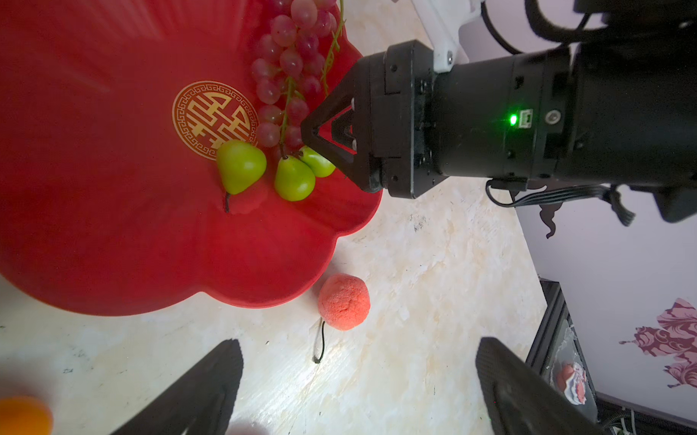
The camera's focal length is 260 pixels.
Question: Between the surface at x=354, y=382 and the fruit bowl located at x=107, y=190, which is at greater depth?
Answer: surface at x=354, y=382

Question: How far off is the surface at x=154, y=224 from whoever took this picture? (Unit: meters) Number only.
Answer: 0.159

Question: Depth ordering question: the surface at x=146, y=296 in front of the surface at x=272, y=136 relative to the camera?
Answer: Yep.

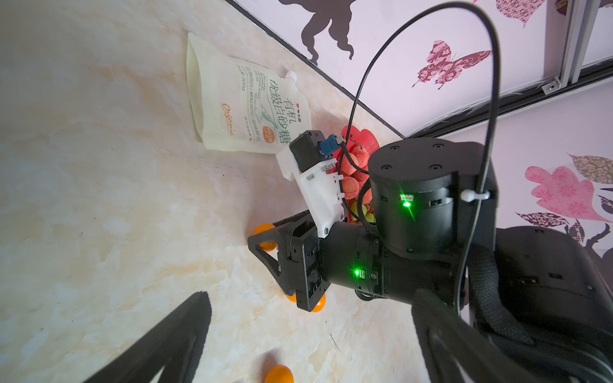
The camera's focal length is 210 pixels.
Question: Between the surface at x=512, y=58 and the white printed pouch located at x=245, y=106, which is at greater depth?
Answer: surface at x=512, y=58

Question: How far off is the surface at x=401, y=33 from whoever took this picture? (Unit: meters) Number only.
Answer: 0.469

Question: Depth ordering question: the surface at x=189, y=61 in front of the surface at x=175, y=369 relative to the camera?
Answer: Nope.

